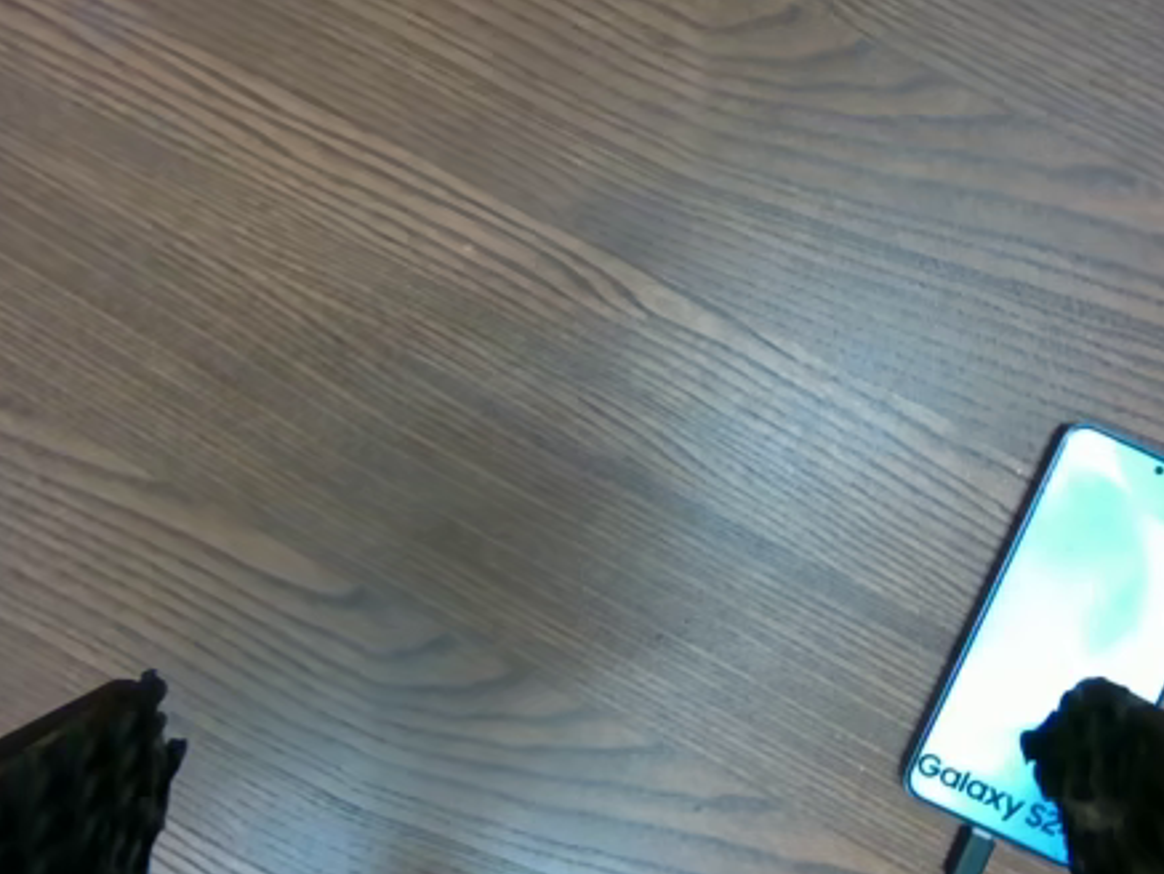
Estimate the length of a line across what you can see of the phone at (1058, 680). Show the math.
Physical size ≈ 15.7 cm
Endpoints: (989, 829), (1163, 458)
Size in the image = √((1163 − 989)² + (829 − 458)²) = 410 px
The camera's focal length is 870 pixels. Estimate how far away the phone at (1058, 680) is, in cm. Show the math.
Depth = focal length × physical size / size in the image = 870 × 15.7 / 410 = 33.3 cm
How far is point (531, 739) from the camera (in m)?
0.34
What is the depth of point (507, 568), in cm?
34.2
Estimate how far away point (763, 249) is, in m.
0.34
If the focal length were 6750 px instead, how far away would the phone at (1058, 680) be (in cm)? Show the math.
Depth = focal length × physical size / size in the image = 6750 × 15.7 / 410 = 258.5 cm
